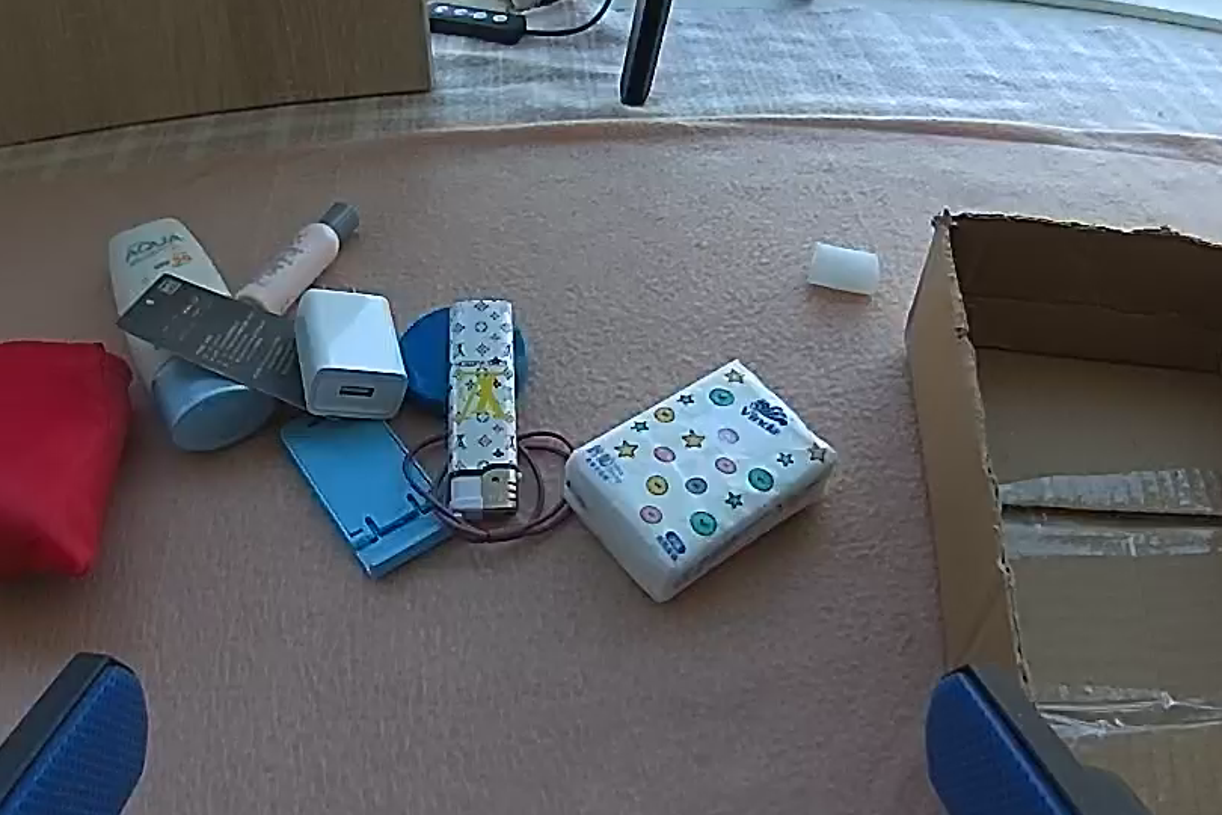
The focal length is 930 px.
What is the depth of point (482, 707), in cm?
27.3
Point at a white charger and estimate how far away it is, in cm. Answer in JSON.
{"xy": [350, 375], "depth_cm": 32.6}
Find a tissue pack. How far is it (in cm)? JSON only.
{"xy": [708, 473], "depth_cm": 29.2}
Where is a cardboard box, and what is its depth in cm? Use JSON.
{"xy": [966, 405], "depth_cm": 26.3}
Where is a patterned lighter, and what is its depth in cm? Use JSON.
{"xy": [483, 427], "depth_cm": 32.3}
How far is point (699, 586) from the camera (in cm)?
29.6
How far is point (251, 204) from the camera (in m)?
0.445
